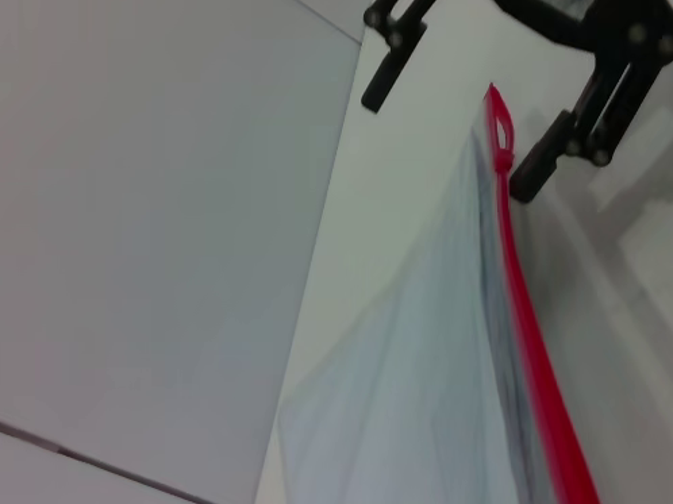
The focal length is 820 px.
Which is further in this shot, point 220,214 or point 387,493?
point 220,214

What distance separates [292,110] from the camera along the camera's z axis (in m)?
0.515

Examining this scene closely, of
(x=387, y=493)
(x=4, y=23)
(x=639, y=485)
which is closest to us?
(x=639, y=485)

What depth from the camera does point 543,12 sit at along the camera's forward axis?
0.756 ft

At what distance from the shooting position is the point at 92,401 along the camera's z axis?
1.267 ft

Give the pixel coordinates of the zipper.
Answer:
(542,369)

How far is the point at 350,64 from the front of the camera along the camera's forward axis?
1.848 feet

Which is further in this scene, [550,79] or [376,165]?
[376,165]

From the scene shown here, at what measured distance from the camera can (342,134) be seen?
1.766ft

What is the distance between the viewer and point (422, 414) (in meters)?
0.337

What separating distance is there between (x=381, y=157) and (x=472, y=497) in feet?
0.796

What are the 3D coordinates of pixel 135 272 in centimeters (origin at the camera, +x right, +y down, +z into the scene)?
(-10.2, 1.0, 41.7)

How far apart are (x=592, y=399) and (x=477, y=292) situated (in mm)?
80

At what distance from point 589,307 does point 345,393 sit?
14.7 cm

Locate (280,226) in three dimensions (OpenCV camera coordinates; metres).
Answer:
(-0.033, -0.015, 0.485)

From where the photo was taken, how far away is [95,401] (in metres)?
0.387

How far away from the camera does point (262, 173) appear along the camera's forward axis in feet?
1.596

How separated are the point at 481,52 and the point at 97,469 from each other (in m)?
0.292
